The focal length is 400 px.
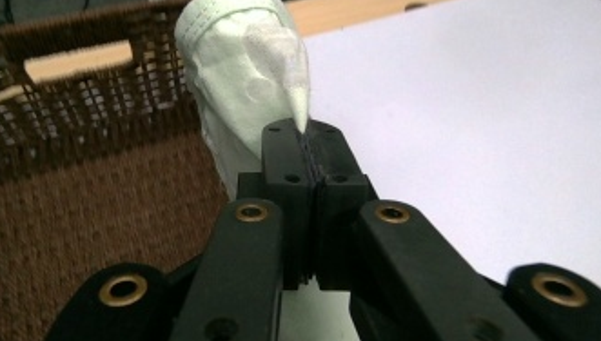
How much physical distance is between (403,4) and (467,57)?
14.4 centimetres

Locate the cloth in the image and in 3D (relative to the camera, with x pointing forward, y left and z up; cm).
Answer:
(246, 64), at (12.7, 1.8, 3.5)

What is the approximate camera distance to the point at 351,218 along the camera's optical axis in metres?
0.087

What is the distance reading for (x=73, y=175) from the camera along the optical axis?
0.327 metres

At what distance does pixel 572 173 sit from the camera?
1.307ft

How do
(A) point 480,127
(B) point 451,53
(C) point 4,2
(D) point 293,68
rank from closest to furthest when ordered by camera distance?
(D) point 293,68 < (A) point 480,127 < (B) point 451,53 < (C) point 4,2

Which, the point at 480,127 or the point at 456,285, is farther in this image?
the point at 480,127

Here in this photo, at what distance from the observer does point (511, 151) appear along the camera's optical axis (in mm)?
404

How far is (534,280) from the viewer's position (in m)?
0.066

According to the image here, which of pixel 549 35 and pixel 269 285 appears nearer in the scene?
pixel 269 285

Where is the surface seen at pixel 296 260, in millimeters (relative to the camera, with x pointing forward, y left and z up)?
(87, 1, -20)

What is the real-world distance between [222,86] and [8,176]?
29.4 cm

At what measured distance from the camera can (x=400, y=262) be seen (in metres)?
0.066

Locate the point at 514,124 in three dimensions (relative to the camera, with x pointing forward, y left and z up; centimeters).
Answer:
(42.6, -22.3, 4.9)

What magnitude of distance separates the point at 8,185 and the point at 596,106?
599 mm

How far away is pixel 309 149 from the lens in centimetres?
10.3

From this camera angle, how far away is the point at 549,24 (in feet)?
1.771

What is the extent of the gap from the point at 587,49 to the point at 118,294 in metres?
0.625
